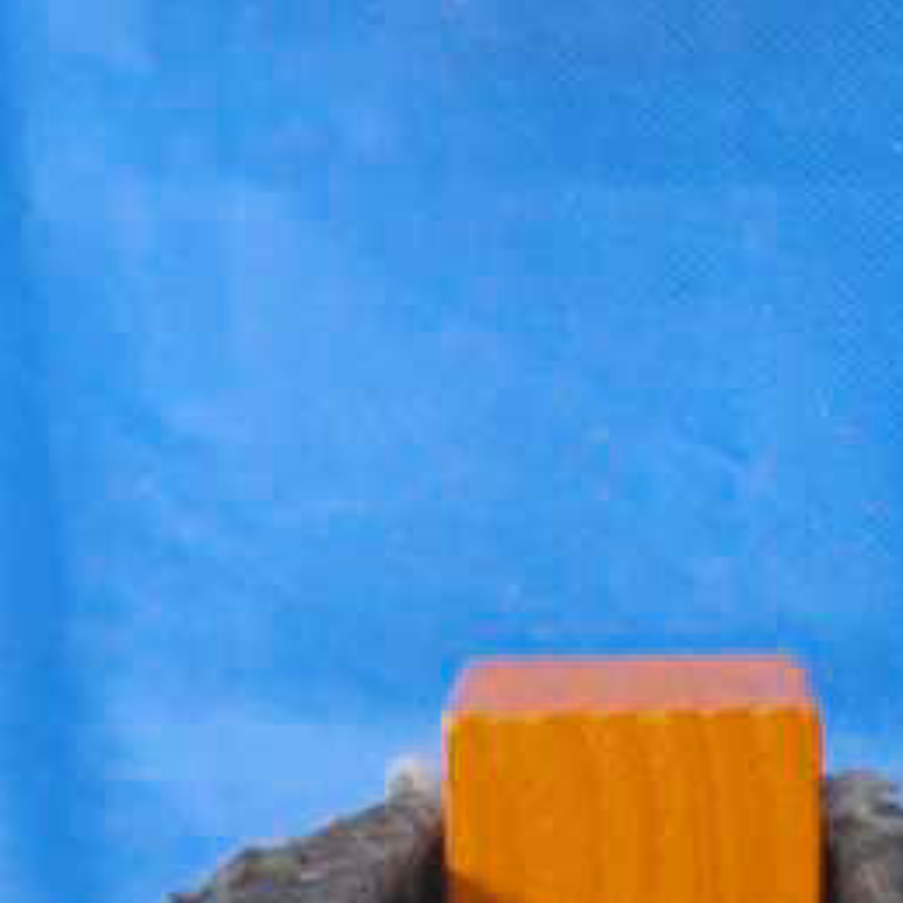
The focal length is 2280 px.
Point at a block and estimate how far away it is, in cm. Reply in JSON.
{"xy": [631, 796], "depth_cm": 14.7}
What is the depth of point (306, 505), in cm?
31.3
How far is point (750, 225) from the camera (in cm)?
31.1
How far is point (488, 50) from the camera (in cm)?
30.7
